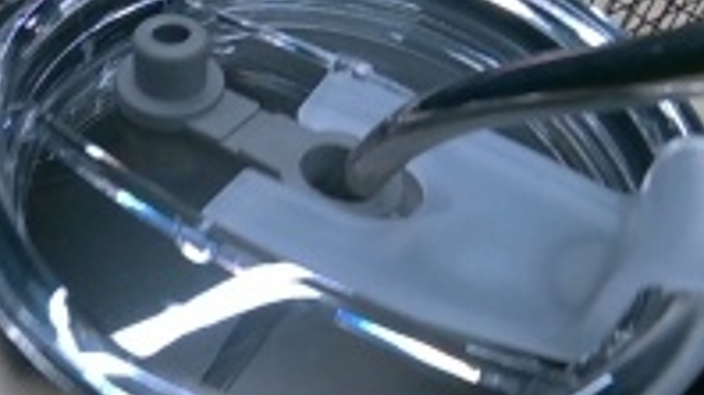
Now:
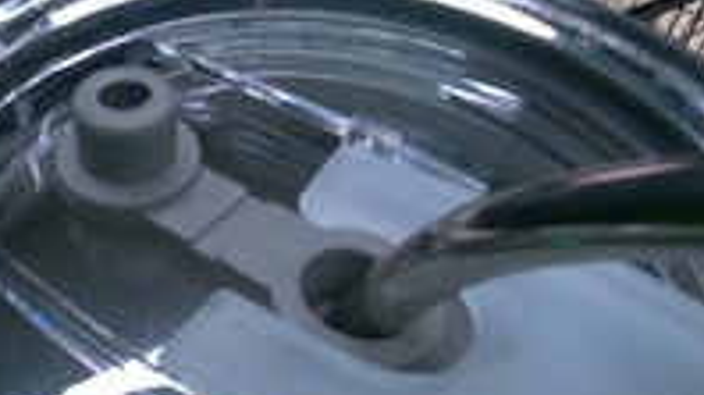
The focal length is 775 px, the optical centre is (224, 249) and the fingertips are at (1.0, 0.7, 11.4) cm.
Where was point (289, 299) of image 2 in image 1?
[293, 177]
